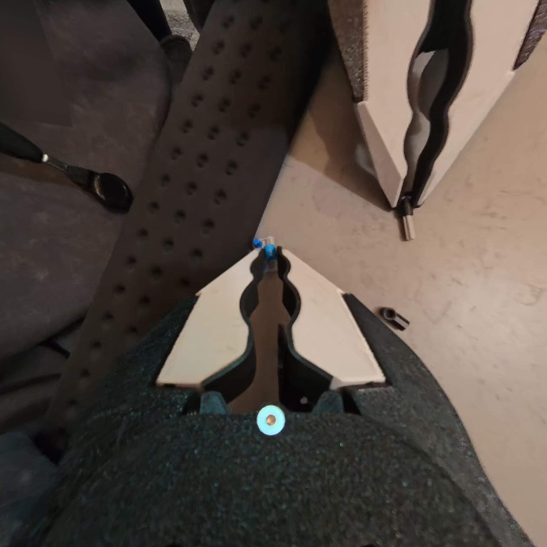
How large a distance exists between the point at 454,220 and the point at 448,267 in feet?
0.099

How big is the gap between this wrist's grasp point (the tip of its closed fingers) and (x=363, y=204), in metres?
0.069

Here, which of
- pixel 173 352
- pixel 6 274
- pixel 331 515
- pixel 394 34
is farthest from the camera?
pixel 6 274

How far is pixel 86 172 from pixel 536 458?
1.119 feet

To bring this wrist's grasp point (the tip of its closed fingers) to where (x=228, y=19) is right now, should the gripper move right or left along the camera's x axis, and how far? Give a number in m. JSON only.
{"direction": "left", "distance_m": 0.032}

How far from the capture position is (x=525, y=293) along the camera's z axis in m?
0.130

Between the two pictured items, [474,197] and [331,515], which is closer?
[331,515]

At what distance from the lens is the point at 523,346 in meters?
0.127

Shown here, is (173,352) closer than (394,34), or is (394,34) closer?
(173,352)

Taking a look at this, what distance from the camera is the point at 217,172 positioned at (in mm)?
159

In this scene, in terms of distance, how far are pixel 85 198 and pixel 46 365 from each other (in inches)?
6.13

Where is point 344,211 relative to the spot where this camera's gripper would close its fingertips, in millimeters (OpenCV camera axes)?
(50, -27, 5)

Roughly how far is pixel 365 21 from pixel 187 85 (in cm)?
13.4

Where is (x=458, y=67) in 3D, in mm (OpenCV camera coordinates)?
(83, -92, 102)

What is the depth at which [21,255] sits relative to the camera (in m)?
0.163

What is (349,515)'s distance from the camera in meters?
0.039

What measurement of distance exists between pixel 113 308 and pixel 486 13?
0.800 ft

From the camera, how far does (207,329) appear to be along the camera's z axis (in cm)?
7.9

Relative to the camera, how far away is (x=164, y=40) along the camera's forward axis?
28.7 centimetres

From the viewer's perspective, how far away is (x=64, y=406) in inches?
6.34

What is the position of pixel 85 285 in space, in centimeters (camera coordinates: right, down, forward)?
(-16.1, 1.0, 19.6)

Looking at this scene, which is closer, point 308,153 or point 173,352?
point 173,352

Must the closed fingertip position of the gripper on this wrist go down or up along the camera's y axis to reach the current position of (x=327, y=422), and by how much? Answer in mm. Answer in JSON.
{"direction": "down", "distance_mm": 48}

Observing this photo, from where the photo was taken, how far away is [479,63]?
97 mm

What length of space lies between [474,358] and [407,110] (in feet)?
0.452

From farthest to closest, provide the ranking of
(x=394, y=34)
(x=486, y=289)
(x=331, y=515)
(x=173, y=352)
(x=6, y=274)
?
(x=6, y=274), (x=486, y=289), (x=394, y=34), (x=173, y=352), (x=331, y=515)

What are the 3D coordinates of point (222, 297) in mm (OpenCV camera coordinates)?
(-21, 10, 93)
